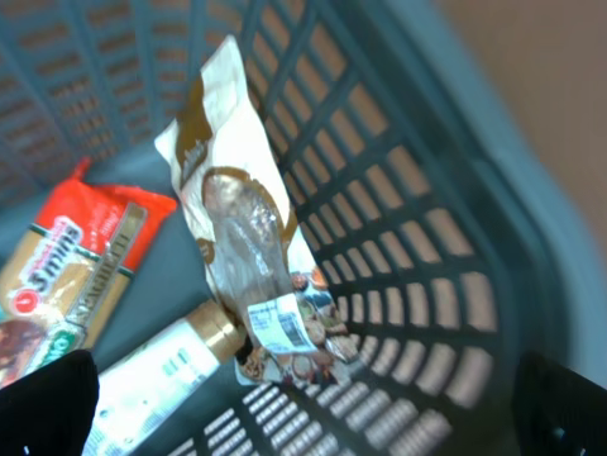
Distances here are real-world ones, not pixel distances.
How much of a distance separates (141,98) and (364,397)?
0.254 metres

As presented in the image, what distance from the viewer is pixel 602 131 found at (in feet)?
1.401

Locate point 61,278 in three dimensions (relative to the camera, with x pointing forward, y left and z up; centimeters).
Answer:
(30.1, 18.0, -3.7)

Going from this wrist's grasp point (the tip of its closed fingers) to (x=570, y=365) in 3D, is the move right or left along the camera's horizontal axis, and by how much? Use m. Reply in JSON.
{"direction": "right", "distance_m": 0.098}

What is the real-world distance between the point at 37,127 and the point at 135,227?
0.333 feet

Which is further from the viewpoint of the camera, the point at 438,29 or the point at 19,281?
the point at 19,281

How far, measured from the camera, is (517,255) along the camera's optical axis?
0.538ft

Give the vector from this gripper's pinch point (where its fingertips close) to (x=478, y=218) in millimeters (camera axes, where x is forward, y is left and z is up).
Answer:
(79, -76, 38)

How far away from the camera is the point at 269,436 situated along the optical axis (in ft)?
0.825

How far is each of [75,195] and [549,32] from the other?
48.1cm

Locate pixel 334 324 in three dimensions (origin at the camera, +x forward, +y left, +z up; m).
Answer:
(0.263, -0.020, -0.062)

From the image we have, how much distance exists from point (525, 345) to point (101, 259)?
11.26 inches

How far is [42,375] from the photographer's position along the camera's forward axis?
0.077 meters

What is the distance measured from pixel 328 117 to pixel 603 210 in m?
0.404

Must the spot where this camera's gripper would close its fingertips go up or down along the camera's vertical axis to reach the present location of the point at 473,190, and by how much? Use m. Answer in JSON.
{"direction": "up", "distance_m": 0.050}

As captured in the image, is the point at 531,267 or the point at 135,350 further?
the point at 135,350

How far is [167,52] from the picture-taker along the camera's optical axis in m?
0.272

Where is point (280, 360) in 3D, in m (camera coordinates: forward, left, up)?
(0.290, 0.017, -0.094)

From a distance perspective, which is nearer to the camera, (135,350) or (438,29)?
(438,29)

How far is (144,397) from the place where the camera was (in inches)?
11.95

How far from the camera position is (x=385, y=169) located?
0.688 feet

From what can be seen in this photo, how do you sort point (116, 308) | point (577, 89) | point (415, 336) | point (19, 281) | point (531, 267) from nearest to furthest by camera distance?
point (531, 267) < point (415, 336) < point (19, 281) < point (116, 308) < point (577, 89)

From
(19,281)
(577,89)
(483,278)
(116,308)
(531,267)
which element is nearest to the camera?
(531,267)

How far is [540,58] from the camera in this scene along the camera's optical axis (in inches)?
17.57

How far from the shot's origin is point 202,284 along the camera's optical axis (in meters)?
0.365

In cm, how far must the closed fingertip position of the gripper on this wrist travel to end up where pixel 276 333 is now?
18.0

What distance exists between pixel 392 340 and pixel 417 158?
0.116 metres
